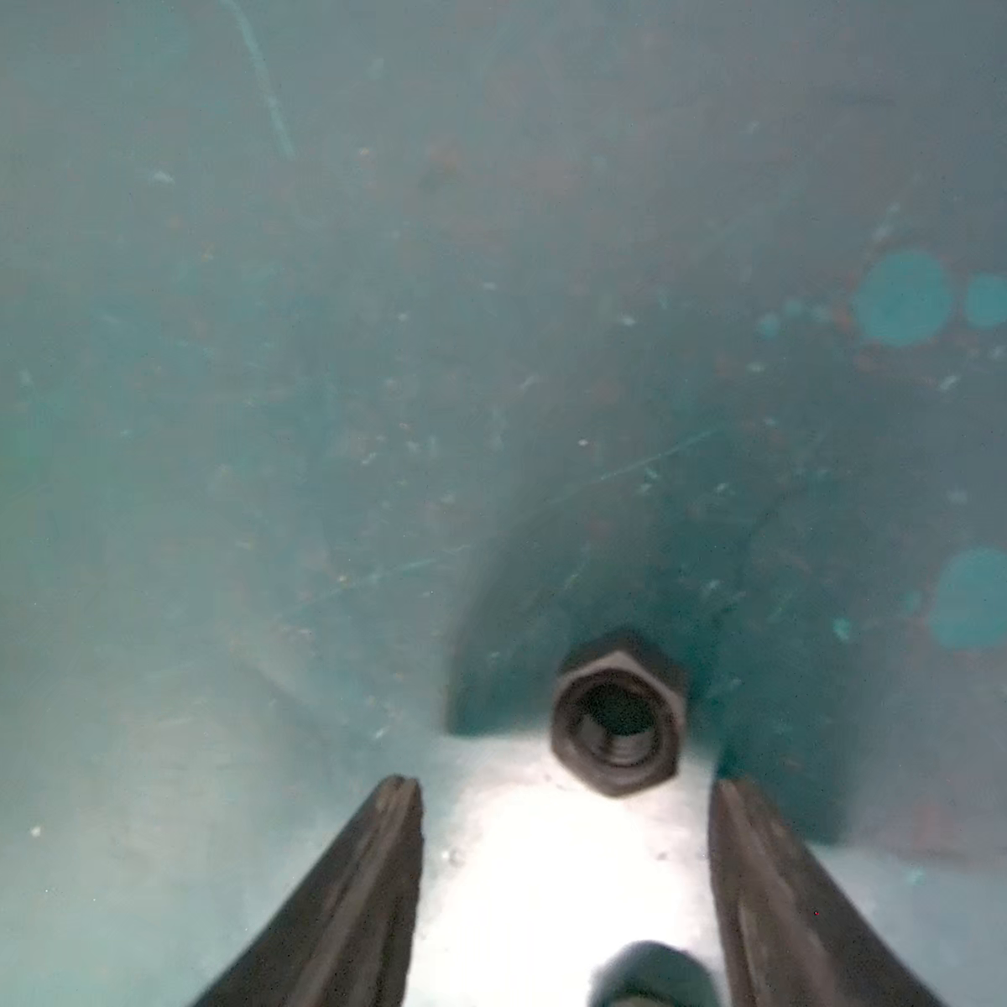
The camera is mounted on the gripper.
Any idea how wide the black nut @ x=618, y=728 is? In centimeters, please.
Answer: My estimate is 2.2 cm.
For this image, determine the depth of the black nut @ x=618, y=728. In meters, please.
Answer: 0.099 m or so.
